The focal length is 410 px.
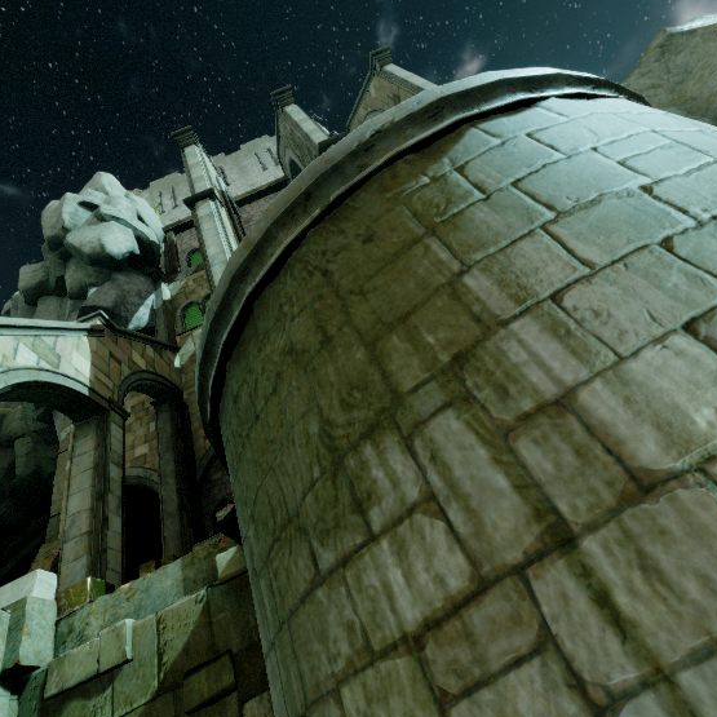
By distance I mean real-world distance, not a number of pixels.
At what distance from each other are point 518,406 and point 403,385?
511mm

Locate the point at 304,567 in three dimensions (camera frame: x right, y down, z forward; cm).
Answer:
(-27, 104, 208)

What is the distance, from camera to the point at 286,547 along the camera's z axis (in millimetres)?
2241

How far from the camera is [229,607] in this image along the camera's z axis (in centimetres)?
518

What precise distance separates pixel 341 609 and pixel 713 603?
1.30m

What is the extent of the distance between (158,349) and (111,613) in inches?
403

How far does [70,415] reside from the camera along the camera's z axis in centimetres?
907

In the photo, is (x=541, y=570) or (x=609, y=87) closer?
(x=541, y=570)

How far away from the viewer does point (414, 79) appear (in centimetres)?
1504

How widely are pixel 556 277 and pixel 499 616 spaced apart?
1.33 m

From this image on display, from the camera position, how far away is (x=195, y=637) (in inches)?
199

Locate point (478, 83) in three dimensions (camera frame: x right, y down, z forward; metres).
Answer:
(0.84, -1.94, 2.89)

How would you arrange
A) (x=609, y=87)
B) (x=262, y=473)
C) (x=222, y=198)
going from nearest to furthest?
(x=262, y=473), (x=609, y=87), (x=222, y=198)

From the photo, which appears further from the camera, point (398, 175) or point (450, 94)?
point (450, 94)

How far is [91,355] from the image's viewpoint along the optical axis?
9932 millimetres

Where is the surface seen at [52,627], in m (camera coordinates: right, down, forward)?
(-4.13, 3.61, 5.55)

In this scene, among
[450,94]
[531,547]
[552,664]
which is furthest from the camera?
[450,94]

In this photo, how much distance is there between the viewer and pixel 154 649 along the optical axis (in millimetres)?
5071

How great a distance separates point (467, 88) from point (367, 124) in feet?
2.38

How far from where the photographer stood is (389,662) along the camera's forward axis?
156cm

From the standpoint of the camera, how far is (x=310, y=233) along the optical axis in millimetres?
2830

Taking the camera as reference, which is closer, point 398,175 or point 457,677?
point 457,677

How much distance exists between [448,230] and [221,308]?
6.39ft
